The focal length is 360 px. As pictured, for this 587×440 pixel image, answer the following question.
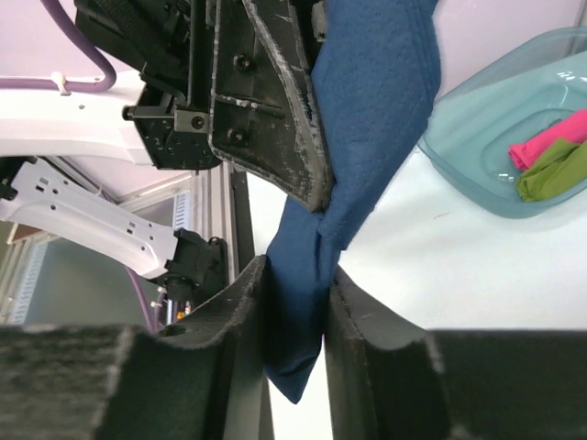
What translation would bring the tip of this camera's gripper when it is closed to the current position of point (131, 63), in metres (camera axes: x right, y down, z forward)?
(-0.109, -0.122, 0.087)

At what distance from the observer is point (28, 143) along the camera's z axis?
0.958ft

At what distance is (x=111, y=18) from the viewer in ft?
0.68

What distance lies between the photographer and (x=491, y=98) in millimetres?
639

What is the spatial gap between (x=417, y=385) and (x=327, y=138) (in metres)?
0.07

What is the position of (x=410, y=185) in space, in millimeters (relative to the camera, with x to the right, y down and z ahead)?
(191, -62, 606)

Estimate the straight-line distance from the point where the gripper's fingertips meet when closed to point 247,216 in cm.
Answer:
54.7

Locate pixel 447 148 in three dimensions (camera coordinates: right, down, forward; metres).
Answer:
(0.257, -0.126, 0.613)

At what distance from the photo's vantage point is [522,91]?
0.64 metres

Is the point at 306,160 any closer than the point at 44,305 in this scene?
Yes

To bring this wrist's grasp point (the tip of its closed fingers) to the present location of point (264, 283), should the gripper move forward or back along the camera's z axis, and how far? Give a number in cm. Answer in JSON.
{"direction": "back", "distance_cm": 2.8}

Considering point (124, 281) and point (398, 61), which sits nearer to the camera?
point (398, 61)

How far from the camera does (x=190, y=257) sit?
51.2cm

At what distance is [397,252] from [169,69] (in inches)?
16.57

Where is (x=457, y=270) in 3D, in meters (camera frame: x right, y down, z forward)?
(0.226, 0.069, 0.505)

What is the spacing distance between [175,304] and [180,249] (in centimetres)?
15.2

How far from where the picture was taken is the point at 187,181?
0.79m

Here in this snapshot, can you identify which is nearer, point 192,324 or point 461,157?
point 192,324

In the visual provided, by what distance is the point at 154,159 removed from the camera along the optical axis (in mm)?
290

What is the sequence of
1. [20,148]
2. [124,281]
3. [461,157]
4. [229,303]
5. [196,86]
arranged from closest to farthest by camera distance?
[229,303]
[196,86]
[20,148]
[461,157]
[124,281]

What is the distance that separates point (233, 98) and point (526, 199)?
1.721ft

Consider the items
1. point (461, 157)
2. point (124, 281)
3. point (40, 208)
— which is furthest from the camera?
point (124, 281)

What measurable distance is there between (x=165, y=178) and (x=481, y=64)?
68.7 cm

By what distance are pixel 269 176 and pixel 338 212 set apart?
0.04m

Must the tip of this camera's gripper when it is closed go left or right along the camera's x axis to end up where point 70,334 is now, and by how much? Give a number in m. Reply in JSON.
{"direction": "left", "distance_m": 0.021}

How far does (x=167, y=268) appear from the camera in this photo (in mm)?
483

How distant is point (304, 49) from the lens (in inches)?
4.56
